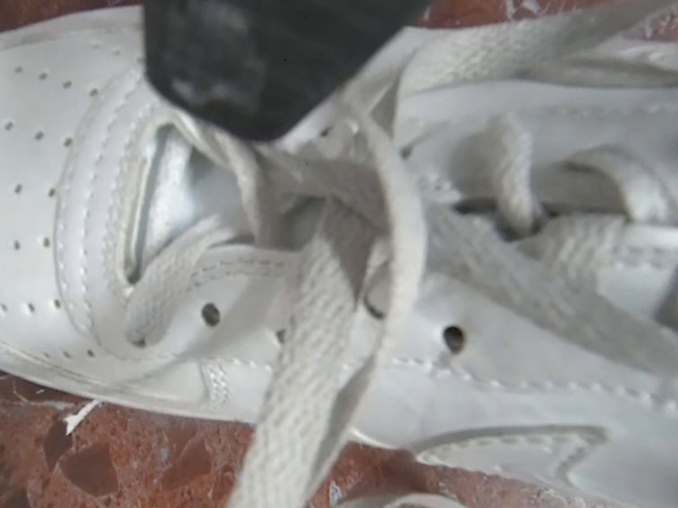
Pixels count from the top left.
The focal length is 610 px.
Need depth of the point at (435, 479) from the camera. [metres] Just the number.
0.178
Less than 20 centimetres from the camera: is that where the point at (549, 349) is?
Yes
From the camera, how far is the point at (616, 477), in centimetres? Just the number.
9.8
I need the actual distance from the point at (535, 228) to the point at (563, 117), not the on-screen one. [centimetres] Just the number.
2.1
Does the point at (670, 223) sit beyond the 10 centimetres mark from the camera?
No
